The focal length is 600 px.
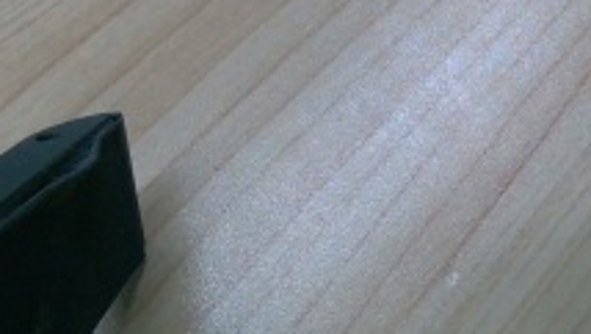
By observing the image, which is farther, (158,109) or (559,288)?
(158,109)

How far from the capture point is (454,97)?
3.98 inches

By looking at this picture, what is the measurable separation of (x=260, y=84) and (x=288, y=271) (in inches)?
1.32

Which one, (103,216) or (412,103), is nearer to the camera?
(103,216)

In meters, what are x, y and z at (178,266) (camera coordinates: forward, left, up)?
(0.097, 0.018, -0.015)

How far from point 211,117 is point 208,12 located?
22 mm

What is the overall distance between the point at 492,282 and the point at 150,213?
55mm

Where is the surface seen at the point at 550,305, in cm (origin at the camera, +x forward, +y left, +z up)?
(8.7, -3.9, -2.1)

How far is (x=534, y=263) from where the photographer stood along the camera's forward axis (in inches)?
3.51

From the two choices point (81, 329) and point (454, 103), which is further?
point (454, 103)

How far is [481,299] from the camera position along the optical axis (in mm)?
89

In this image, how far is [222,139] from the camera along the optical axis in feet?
0.341

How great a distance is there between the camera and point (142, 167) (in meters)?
0.104

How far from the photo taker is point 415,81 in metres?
0.103

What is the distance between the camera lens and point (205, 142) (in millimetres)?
104

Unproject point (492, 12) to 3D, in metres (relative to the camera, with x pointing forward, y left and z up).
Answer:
(0.106, -0.037, 0.029)

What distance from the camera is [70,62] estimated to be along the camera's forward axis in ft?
0.372

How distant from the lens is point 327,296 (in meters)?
0.092

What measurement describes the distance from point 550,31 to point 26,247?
0.089 meters

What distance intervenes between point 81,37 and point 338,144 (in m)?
0.052

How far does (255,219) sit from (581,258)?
0.052 meters
